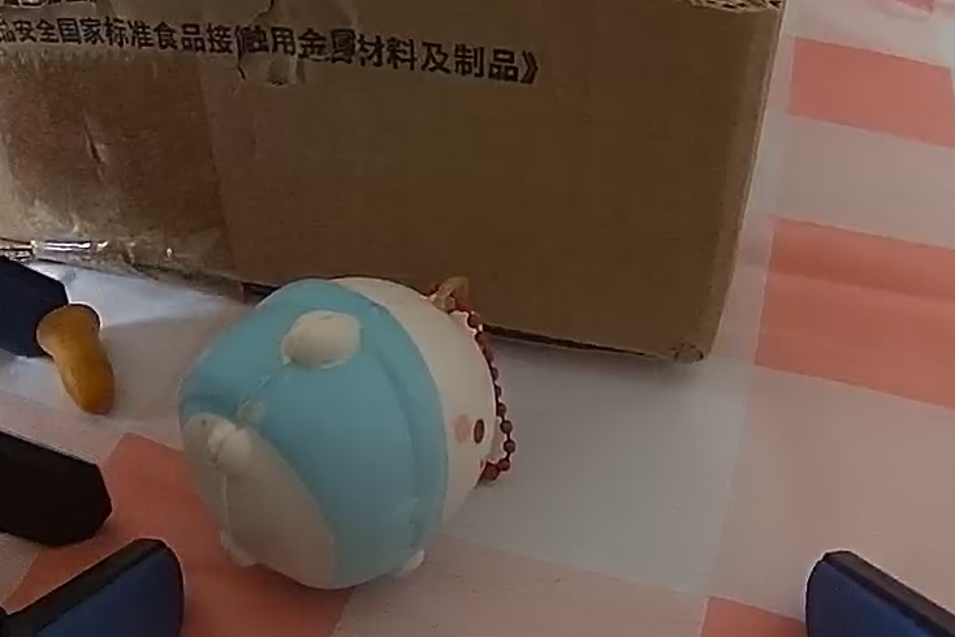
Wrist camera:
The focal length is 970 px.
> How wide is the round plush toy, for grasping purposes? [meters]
0.043 meters
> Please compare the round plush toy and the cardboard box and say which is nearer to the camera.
the round plush toy
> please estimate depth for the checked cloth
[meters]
0.215 meters
